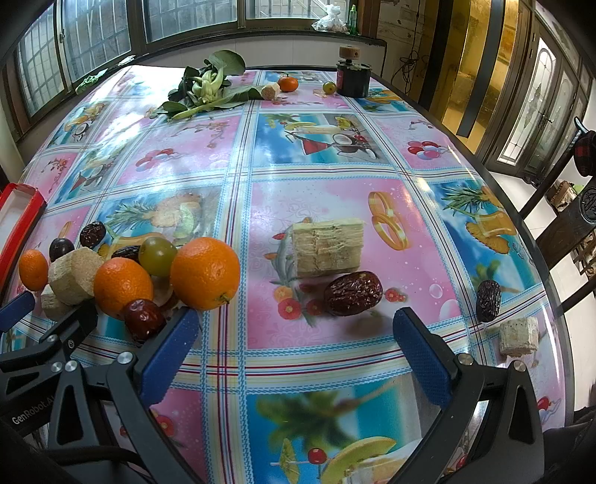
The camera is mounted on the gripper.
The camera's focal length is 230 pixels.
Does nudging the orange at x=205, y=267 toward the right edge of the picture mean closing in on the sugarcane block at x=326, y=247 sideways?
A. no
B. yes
B

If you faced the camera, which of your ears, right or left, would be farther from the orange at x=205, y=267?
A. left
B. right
A

